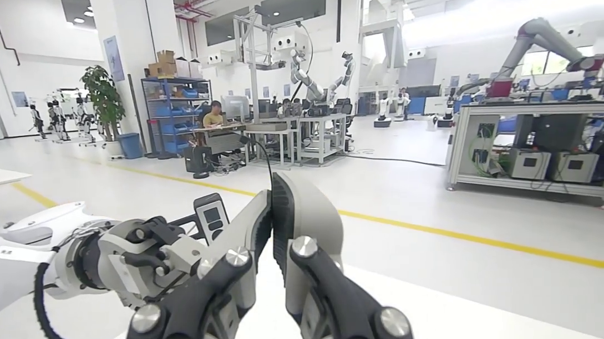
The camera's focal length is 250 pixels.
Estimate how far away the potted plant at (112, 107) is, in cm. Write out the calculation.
True size ≈ 55.6 cm
Opposite edges: (96, 114), (122, 104)
Apparent size = sqrt((122 - 96)^2 + (114 - 104)^2) = 28 px
Distance from the camera = focal length * true size / apparent size = 250 * 55.6 / 28 = 496.4 cm
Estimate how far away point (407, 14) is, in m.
6.368
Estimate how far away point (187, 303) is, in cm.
7.1
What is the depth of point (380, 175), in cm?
346.2
